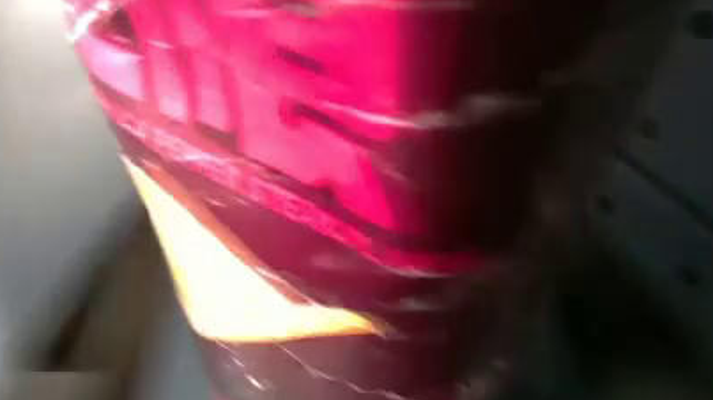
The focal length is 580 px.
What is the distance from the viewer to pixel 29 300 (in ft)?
0.619

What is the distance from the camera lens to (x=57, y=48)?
0.294m

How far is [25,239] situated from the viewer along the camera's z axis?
20.7 centimetres

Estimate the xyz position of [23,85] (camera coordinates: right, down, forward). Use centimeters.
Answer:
(-16.3, -5.6, 27.3)

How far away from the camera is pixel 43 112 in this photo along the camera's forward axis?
0.851 ft

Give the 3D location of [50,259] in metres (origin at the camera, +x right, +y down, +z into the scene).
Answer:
(-0.111, 0.021, 0.201)

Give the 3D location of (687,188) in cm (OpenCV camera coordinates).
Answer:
(7.6, -0.3, 14.0)

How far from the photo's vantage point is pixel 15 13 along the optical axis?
31.9cm

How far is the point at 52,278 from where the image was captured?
0.638 feet

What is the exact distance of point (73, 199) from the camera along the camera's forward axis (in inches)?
8.73

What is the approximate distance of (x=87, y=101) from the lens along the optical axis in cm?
26.4

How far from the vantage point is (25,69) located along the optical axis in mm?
282
